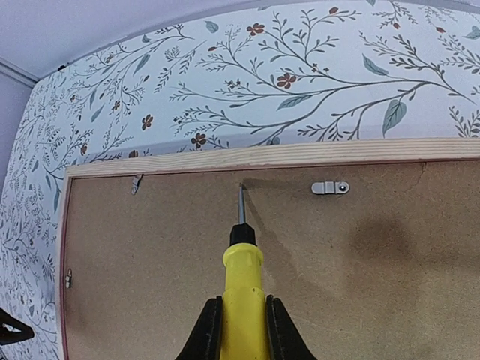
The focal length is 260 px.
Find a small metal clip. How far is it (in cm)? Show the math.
Position in the image: (325, 187)
Opposite edges: (311, 188), (349, 188)
Apparent span = 349 − 311 = 38 px
Physical span ≈ 2.4 cm
Distance from the camera = focal length × physical span / apparent span = 260 × 2.4 / 38 = 16.4 cm
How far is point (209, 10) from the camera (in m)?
0.26
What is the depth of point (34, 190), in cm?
33.9
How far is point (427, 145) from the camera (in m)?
0.13
